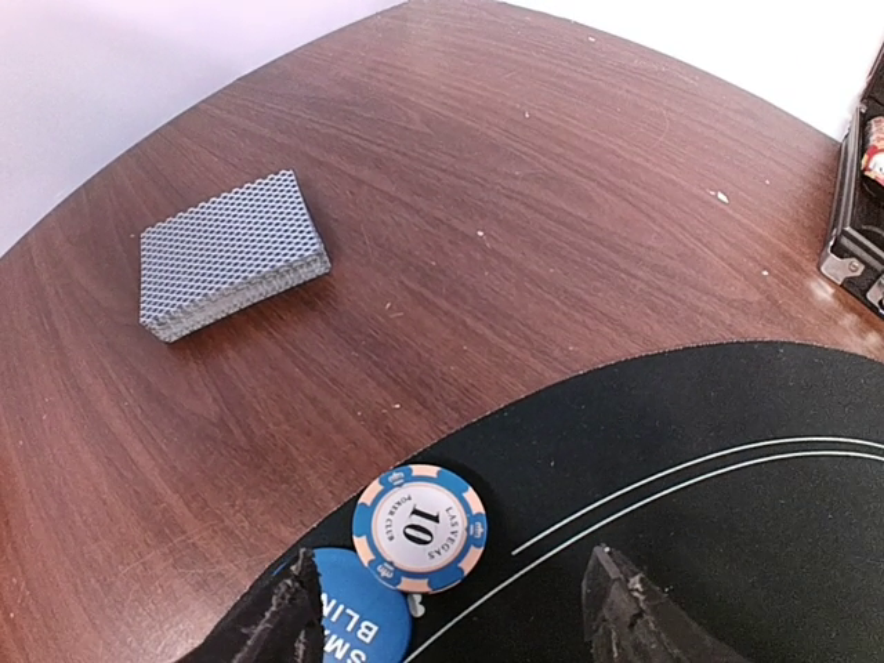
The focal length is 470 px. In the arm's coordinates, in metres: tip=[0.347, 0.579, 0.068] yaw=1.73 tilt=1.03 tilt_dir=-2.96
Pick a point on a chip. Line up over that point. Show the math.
Chip: pixel (419, 518)
Spot straight below the gripper: (462, 591)
Error right in the image ≈ -0.012 m
Error up in the image ≈ 0.021 m
Image right, in the arm's axes = (cos(yaw), sin(yaw)) = (cos(1.73), sin(1.73)) = (-0.159, 0.987)
Image up, in the arm's axes = (-sin(yaw), cos(yaw)) = (-0.987, -0.159)
Move = error right × image right + error up × image up = -0.012 × (-0.159, 0.987) + 0.021 × (-0.987, -0.159) = (-0.019, -0.015) m
Goal = tip + move = (0.347, 0.579) + (-0.019, -0.015) = (0.328, 0.564) m
Distance to move = √((-0.019)² + (-0.015)²) = 0.024 m
Lined up to begin with (within 0.02 m)? 0.024 ≥ 0.02, so no
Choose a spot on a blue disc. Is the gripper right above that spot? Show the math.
Blue disc: pixel (366, 618)
Spot straight below the gripper: (462, 591)
Error right in the image ≈ -0.029 m
Error up in the image ≈ -0.010 m
Image right, in the arm's axes = (cos(yaw), sin(yaw)) = (cos(1.73), sin(1.73)) = (-0.159, 0.987)
Image up, in the arm's axes = (-sin(yaw), cos(yaw)) = (-0.987, -0.159)
Move = error right × image right + error up × image up = -0.029 × (-0.159, 0.987) + (-0.010) × (-0.987, -0.159) = (0.014, -0.027) m
Goal = tip + move = (0.347, 0.579) + (0.014, -0.027) = (0.361, 0.552) m
Distance to move = √(0.014² + (-0.027)²) = 0.030 m
Lined up (within 0.02 m)? 0.030 ≥ 0.02, so no
